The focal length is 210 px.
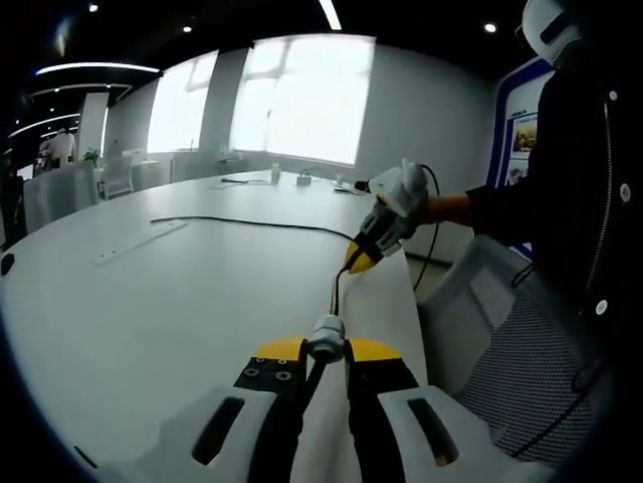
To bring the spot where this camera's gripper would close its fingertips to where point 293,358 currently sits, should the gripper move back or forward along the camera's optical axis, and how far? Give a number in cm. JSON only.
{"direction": "back", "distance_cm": 2.9}

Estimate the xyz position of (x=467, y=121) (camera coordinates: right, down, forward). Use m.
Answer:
(1.640, -1.414, 1.736)

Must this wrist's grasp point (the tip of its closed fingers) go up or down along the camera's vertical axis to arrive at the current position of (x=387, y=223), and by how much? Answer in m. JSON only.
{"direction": "up", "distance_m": 0.093}

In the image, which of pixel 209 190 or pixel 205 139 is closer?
pixel 209 190

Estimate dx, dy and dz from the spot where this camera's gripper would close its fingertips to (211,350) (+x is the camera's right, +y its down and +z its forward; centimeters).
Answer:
(-13.3, 6.3, 8.0)

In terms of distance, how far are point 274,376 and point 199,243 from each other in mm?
442

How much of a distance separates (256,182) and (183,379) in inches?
49.64

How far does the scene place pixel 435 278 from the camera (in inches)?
84.78

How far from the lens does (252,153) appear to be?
2645mm

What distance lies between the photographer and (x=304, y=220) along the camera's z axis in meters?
0.678

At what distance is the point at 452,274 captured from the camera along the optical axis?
303mm

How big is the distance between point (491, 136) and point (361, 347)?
9.319 feet

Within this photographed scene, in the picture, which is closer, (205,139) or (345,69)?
(345,69)

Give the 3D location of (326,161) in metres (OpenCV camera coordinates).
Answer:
(0.010, -0.994, 2.430)

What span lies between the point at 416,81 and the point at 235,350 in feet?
9.091

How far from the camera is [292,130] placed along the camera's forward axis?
2.399 m

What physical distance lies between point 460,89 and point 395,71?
810mm

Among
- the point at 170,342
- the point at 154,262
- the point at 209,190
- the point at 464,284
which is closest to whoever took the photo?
the point at 170,342

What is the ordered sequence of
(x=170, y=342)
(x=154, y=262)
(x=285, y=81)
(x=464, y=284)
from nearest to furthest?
(x=170, y=342)
(x=464, y=284)
(x=154, y=262)
(x=285, y=81)

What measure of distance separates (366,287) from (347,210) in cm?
57.9

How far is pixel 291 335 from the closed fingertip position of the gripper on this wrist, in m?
0.151

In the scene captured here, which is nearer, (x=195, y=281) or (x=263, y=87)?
(x=195, y=281)

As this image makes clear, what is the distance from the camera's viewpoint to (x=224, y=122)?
98.55 inches

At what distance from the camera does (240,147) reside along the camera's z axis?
266.9cm

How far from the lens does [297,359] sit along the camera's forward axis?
8.7cm

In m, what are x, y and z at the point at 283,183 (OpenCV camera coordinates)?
(-0.273, -0.399, 1.349)

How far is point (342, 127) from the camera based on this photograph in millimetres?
2235
